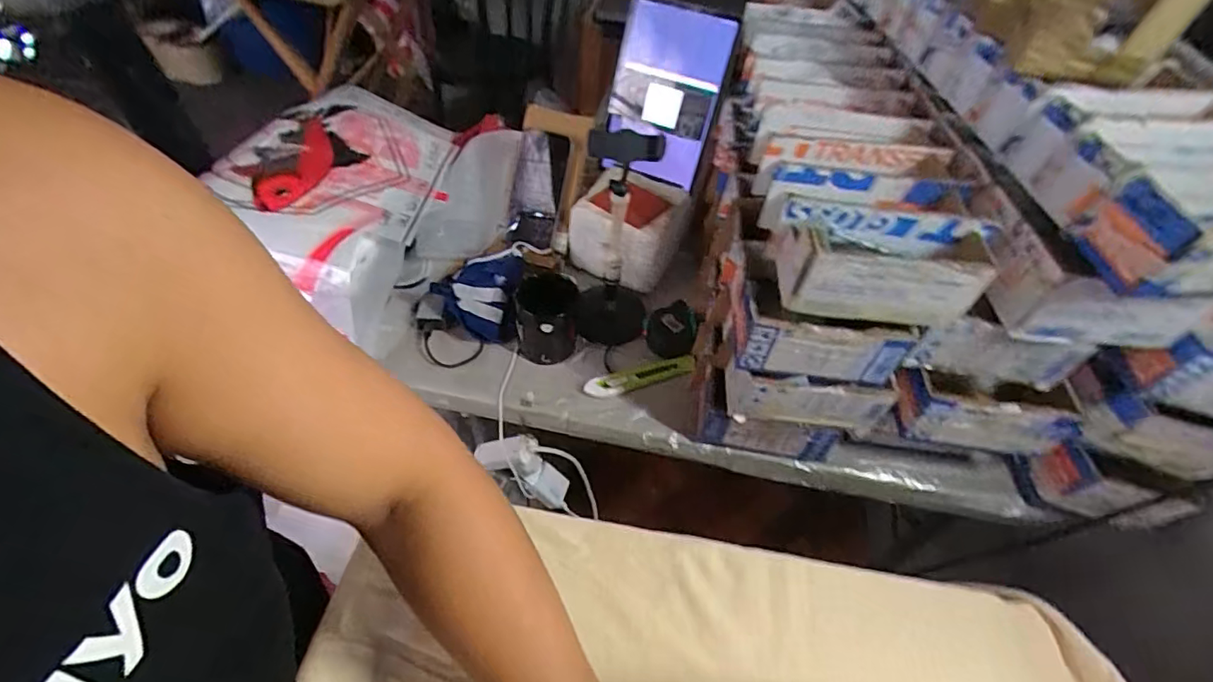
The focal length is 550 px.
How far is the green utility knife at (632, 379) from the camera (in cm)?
72.5
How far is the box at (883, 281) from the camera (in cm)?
48.3
